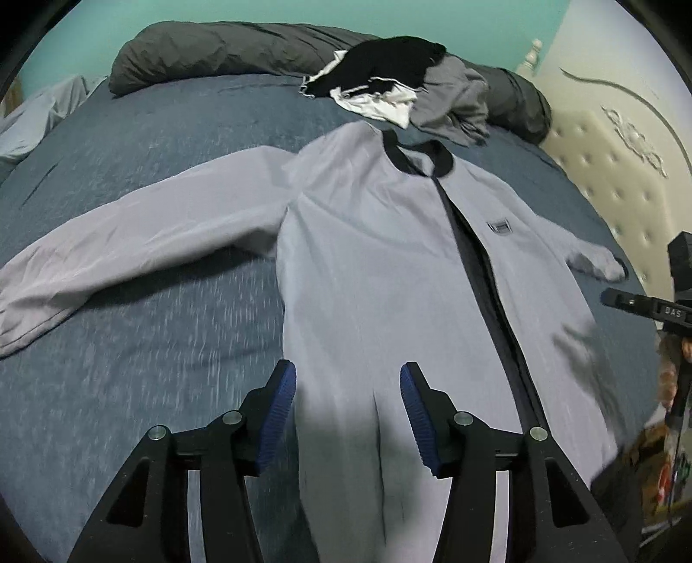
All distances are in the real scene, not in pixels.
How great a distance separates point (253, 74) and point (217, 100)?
242mm

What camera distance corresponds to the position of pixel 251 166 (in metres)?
0.301

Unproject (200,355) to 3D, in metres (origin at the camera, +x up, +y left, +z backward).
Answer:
(-0.055, 0.133, -0.213)

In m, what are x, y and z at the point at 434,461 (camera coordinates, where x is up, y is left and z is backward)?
(-0.050, -0.026, -0.066)

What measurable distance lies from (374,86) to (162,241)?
644mm

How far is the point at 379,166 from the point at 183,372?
1.214 ft

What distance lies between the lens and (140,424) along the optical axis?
158mm

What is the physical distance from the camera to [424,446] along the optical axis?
3.01 inches

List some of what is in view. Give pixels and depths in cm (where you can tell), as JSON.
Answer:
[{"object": "dark rolled duvet", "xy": [225, 48]}, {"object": "blue bed", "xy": [143, 360], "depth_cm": 18.9}, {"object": "tufted headboard", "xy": [606, 173]}]

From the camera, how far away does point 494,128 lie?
31.47 inches

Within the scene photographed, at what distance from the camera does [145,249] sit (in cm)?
20.5

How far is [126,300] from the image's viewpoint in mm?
208

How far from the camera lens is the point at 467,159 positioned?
1.875ft

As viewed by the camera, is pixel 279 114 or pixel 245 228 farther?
pixel 279 114

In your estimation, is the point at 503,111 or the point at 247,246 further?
the point at 503,111

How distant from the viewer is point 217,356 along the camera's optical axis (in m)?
0.217

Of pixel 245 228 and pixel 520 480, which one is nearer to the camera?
pixel 520 480

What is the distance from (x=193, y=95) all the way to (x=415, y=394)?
0.811m
